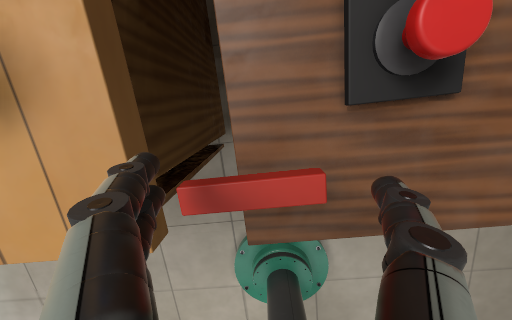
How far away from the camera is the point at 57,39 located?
0.560 feet

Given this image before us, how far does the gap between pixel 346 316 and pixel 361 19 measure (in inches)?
64.55

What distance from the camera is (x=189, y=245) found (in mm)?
1178

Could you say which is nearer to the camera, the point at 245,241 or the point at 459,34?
the point at 459,34

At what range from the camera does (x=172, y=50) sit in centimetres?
44.7

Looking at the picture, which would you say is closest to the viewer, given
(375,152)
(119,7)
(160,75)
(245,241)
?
(375,152)

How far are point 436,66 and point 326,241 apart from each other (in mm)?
1126

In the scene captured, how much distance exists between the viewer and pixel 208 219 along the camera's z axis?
113.2 centimetres

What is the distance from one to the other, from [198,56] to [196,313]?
1510mm

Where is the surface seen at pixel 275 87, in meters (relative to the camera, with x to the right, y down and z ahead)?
(0.021, -0.077, 0.212)

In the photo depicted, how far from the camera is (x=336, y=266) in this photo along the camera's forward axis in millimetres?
1181

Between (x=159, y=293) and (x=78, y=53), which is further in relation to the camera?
(x=159, y=293)

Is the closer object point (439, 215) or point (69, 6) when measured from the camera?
point (69, 6)

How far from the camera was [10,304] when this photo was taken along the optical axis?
133.8 cm

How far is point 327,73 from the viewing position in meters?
0.207

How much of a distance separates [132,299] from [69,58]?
0.736 ft

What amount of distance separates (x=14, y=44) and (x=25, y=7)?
33 millimetres

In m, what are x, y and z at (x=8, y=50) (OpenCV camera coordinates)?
(-0.217, -0.096, 0.174)

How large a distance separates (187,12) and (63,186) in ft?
1.925

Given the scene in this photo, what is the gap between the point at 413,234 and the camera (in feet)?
0.235

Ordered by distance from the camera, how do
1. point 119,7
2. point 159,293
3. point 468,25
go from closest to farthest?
1. point 468,25
2. point 119,7
3. point 159,293

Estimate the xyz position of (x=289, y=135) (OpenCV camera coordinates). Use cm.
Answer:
(3.8, -2.8, 22.4)

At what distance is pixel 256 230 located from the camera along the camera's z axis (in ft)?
0.837
